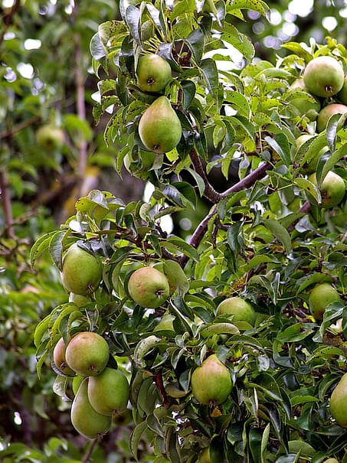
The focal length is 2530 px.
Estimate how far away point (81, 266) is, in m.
3.81
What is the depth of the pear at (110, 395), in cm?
384.2
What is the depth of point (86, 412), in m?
3.88
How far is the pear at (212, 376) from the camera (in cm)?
376.4
